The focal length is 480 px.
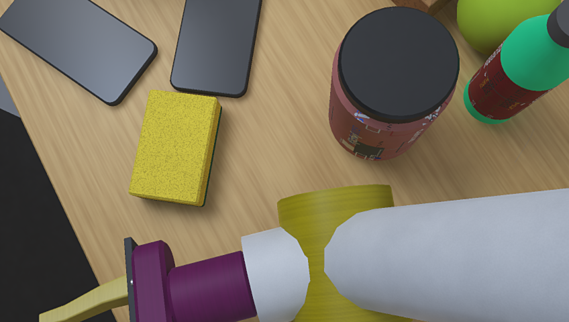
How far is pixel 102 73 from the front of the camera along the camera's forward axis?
1.548 ft

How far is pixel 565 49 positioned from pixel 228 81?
279mm

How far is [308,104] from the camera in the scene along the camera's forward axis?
18.14 inches

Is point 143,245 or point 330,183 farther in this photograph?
point 330,183

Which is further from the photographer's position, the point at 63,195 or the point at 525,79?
the point at 63,195

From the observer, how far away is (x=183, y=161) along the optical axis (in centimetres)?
43.0

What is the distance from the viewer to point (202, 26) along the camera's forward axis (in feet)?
1.556

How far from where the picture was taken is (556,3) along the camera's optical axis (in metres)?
0.394

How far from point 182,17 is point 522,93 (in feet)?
1.035

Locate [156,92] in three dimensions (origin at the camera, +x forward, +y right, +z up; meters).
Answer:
(0.444, -0.117, 0.063)

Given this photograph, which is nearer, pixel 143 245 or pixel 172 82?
pixel 143 245

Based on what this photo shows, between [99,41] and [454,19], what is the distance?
348 millimetres

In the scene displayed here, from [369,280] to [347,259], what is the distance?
0.077 ft

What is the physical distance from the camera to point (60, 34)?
0.483 metres

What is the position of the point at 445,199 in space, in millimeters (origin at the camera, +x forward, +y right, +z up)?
(436, 145, -35)

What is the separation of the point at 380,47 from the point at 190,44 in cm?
21.7

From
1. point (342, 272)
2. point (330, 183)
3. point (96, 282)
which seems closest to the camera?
point (342, 272)

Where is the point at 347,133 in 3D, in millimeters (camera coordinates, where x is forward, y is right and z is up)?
(390, 51, 22)

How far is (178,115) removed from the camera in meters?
0.438

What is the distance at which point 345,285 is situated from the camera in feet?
1.001

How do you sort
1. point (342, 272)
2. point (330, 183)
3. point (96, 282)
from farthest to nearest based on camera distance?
1. point (96, 282)
2. point (330, 183)
3. point (342, 272)

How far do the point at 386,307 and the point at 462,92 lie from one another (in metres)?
0.252

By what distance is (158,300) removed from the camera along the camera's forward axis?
33.4cm
